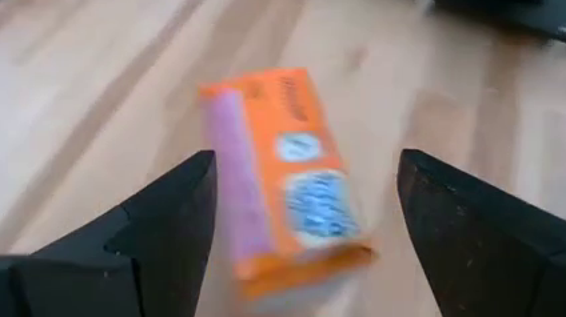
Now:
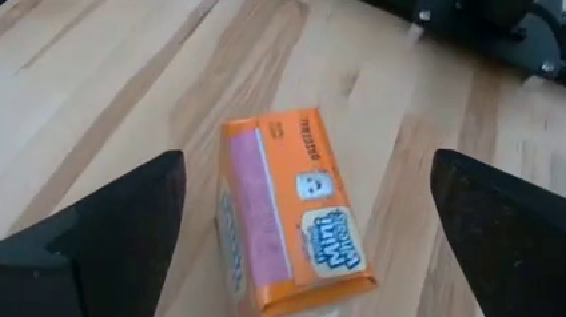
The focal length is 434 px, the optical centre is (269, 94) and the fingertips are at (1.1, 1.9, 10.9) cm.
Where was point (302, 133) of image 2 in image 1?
[286, 94]
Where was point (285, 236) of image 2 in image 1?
[266, 203]
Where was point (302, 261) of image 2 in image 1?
[285, 230]
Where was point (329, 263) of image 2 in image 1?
[318, 231]
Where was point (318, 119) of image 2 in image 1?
[307, 81]
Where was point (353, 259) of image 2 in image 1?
[348, 227]
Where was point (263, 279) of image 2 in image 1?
[242, 251]
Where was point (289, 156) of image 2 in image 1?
[269, 116]
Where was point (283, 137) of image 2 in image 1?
[264, 98]
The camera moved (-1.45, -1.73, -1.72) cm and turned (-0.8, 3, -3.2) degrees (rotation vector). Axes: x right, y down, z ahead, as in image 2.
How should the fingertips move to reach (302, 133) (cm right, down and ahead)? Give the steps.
Match in image 1: (286, 94)
Lens distortion: small
With the camera's turn undone = (286, 94) rotated by (0.8, -3, 3.2) degrees = (263, 88)
Parallax in y = 88 - 133 = -45 px
Pixels from centre = 88 - 94 = -6 px
Depth = (focal length * move down - pixels from centre * move ahead) / parallax = (434 * (-1.73) - (-6) * (-1.72)) / (-45) = (-750.82 - 10.32) / (-45) = -761.14 / (-45) = 16.9 cm
Right of the camera = (x - centre x) * depth / focal length = (302 - 269) * 16.9 / 434 = 1.3 cm
Down from the camera = (y - centre y) * depth / focal length = (133 - 94) * 16.9 / 434 = 1.5 cm
From the fingertips = (right, down, depth) - fingertips = (1.3, 1.5, 16.9) - (1.1, 1.9, 10.9) = (0.2, -0.4, 6.0) cm
Between the fingers? no
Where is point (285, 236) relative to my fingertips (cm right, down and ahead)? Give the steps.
Match in image 1: (266, 203)
Lens distortion: small
With the camera's turn undone = (266, 203) rotated by (0.8, -3, 3.2) degrees = (237, 196)
Parallax in x = 237 - 285 = -48 px
Pixels from centre = 237 - 269 = -32 px
Depth = (focal length * move right - pixels from centre * move ahead) / parallax = (434 * (-1.45) - (-32) * (-1.72)) / (-48) = (-629.3 - 55.04) / (-48) = -684.34 / (-48) = 14.3 cm
Right of the camera = (x - centre x) * depth / focal length = (285 - 269) * 14.3 / 434 = 0.5 cm
Down from the camera = (y - centre y) * depth / focal length = (236 - 94) * 14.3 / 434 = 4.7 cm
From the fingertips = (right, down, depth) - fingertips = (0.5, 4.7, 14.3) - (1.1, 1.9, 10.9) = (-0.6, 2.8, 3.4) cm
Between the fingers? no
